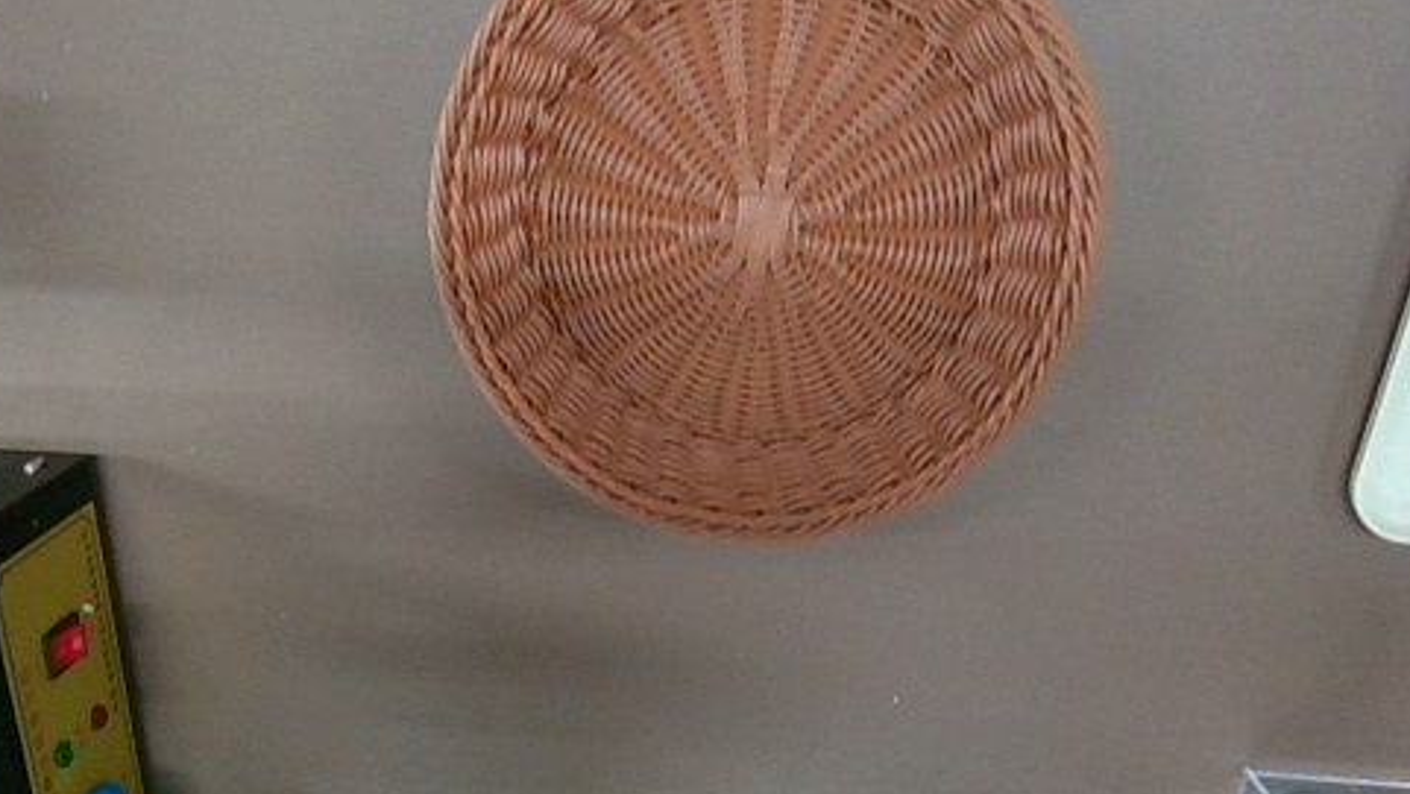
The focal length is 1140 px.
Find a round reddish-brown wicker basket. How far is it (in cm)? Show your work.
Position in the image: (766, 165)
Edge pixels: (432, 197), (1100, 197)
Span in the image = 1100 - 432 = 668 px
True span ≈ 28.8 cm
Depth = focal length * true span / span in the image = 1140 * 28.8 / 668 = 49.1 cm
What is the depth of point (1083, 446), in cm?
58.2
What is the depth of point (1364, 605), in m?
0.605
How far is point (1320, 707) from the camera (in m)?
0.630
